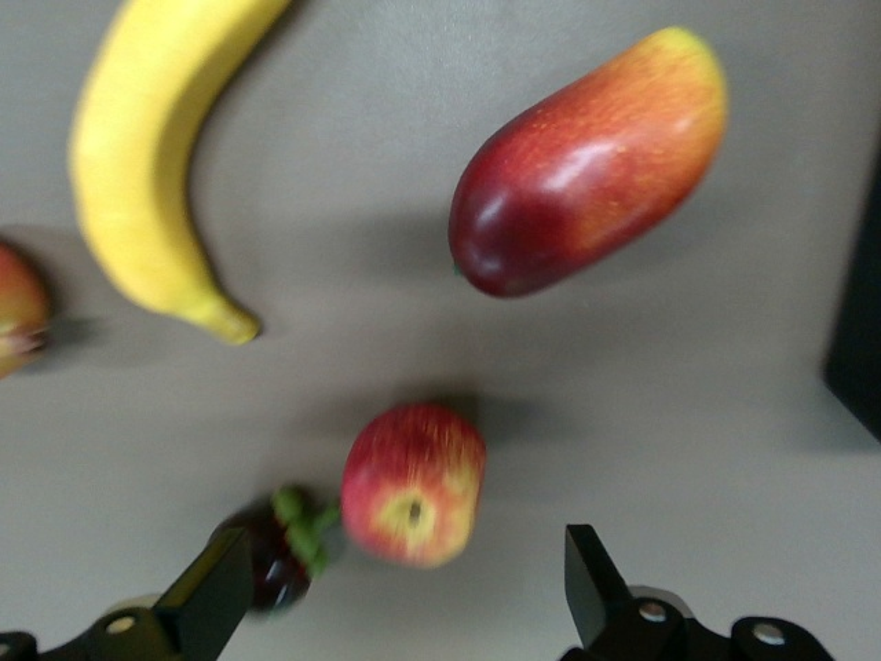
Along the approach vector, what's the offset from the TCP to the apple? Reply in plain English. The gripper's remaining advance to be level with the apple is 68 mm.
